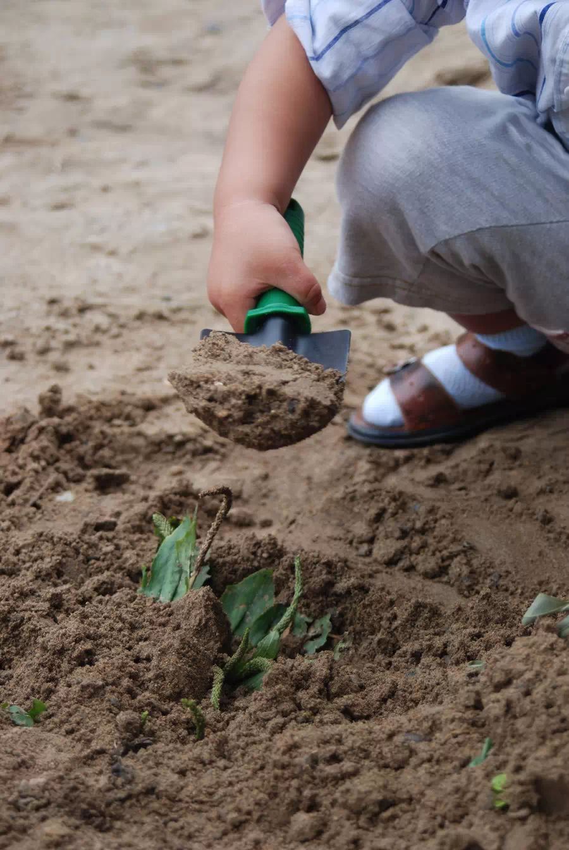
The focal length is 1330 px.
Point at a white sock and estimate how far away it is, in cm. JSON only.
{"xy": [453, 375], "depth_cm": 89.9}
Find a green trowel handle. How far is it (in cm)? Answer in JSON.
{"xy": [277, 295], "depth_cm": 68.6}
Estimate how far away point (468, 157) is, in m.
0.753
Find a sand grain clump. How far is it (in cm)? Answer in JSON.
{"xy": [258, 391], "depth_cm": 62.9}
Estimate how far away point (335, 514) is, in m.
0.808
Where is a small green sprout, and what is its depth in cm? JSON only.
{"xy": [256, 622], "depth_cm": 69.3}
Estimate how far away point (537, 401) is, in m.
0.891
